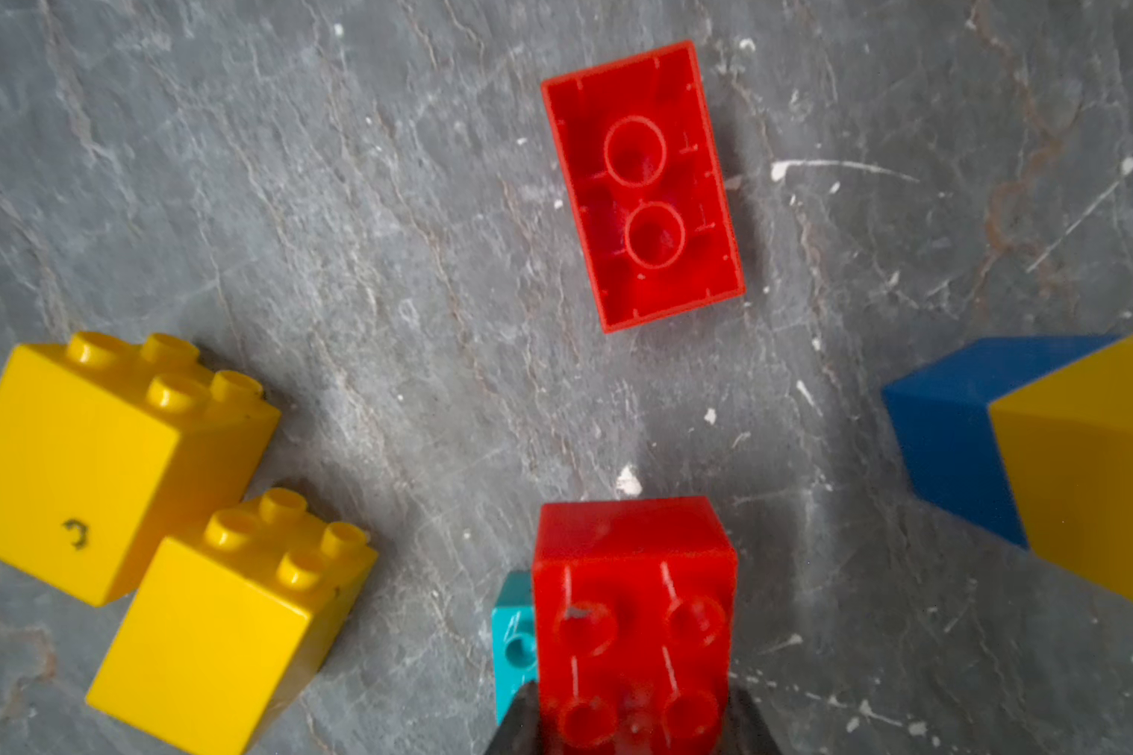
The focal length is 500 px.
To check whether a tray fits between them, you run a ruler from the red lego brick at (631, 121) toward the blue brick at (939, 401). Which way in the picture does it point, left or right?
1) right
2) left
Answer: 1
Would sliding the blue brick at (939, 401) a little leftward in the image bring it nearer to the red lego brick at (631, 121)?
1) yes
2) no
Answer: 1
